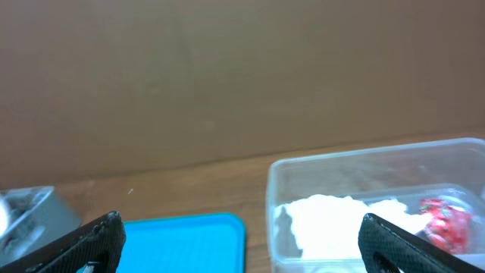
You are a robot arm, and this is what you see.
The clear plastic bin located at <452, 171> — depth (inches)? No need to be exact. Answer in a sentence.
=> I'd say 15 inches.
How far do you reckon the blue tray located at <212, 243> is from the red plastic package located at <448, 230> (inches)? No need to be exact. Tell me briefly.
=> About 14 inches apart.
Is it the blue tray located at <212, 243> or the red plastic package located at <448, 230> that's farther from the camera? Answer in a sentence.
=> The blue tray is the more distant one.
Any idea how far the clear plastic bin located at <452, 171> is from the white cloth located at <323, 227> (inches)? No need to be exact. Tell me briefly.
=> Around 9 inches.
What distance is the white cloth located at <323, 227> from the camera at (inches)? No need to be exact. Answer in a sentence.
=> The depth is 15 inches.
